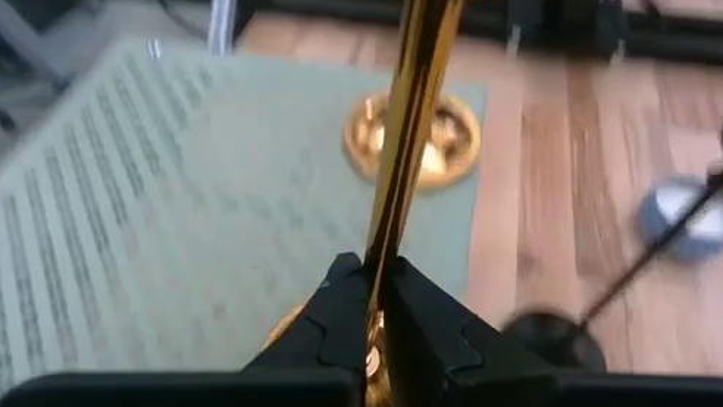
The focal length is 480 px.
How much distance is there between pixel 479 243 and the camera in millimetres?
384

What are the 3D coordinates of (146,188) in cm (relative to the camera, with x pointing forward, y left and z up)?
(22.0, 10.3, 0.7)

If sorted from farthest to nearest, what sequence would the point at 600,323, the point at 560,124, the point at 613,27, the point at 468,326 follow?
the point at 613,27 > the point at 560,124 > the point at 600,323 > the point at 468,326

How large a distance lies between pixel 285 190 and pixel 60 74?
122.9 cm

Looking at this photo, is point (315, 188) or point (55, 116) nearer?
point (315, 188)

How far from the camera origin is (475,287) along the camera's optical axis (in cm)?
36.1

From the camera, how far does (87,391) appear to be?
33 millimetres

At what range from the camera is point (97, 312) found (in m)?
0.18

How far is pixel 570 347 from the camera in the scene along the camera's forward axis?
31.9 centimetres

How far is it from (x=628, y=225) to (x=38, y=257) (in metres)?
0.41

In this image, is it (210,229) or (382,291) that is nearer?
(382,291)

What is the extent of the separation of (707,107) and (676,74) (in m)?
0.05

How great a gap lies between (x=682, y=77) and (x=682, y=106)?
5.0cm

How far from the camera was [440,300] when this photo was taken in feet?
0.27

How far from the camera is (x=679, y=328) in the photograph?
13.53 inches

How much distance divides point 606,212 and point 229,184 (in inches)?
12.57

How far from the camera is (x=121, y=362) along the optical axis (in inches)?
6.73

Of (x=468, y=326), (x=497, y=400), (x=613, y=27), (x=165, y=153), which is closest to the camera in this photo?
(x=497, y=400)

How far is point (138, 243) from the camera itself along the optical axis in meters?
0.20

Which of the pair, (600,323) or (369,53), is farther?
(369,53)

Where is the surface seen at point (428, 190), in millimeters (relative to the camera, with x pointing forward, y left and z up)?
(221, -30, 6)

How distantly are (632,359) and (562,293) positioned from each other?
59mm

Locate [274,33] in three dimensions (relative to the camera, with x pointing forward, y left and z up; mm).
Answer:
(555, 105, 203)
